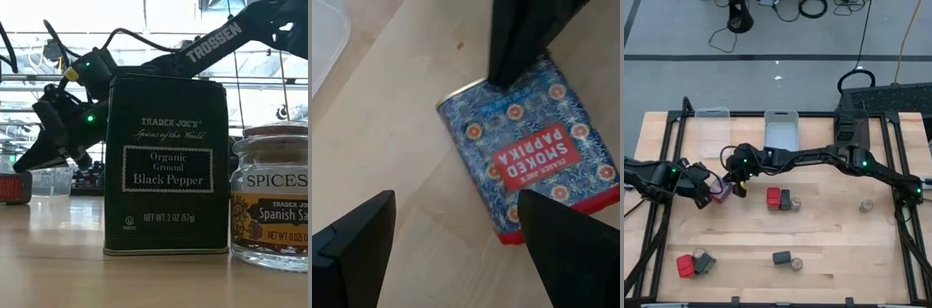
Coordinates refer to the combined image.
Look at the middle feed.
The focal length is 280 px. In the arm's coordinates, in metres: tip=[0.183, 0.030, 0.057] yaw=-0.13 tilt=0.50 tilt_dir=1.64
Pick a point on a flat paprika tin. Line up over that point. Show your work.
Flat paprika tin: pixel (533, 147)
Spot straight below the gripper: (456, 201)
Error right in the image ≈ 0.038 m
Error up in the image ≈ 0.026 m
Image right, in the arm's axes = (cos(yaw), sin(yaw)) = (cos(-0.13), sin(-0.13)) = (0.992, -0.130)
Image up, in the arm's axes = (-sin(yaw), cos(yaw)) = (0.130, 0.992)
Move = error right · image right + error up · image up = 0.038 · (0.992, -0.130) + 0.026 · (0.130, 0.992) = (0.041, 0.021) m
New position = tip + move = (0.183, 0.030) + (0.041, 0.021) = (0.224, 0.051) m
Distance to move = √(0.041² + 0.021²) = 0.046 m
Already lined up (within 0.02 m)? 0.046 ≥ 0.02, so no
